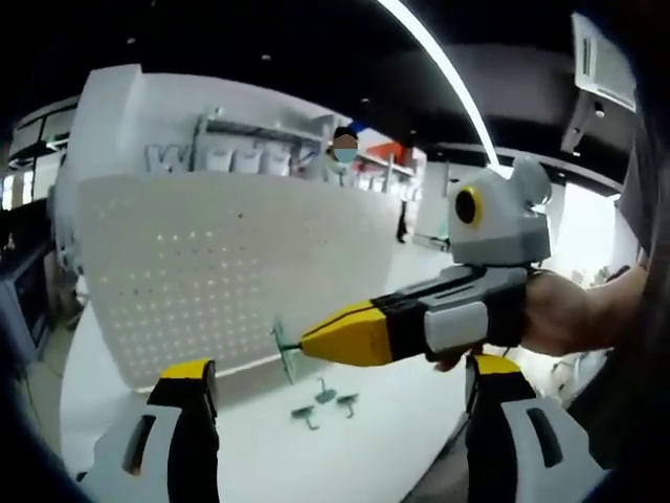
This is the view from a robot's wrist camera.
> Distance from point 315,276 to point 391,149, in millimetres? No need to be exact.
~4544 millimetres
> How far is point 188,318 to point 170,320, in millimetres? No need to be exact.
The distance is about 34 millimetres.
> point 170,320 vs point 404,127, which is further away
My answer is point 404,127.
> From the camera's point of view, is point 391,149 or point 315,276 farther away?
Point 391,149.
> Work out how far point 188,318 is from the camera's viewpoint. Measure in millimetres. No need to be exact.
Close to 294 millimetres.
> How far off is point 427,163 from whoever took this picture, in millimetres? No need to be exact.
That's 4890 millimetres.
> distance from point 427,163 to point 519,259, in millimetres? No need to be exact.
5721 millimetres or so.
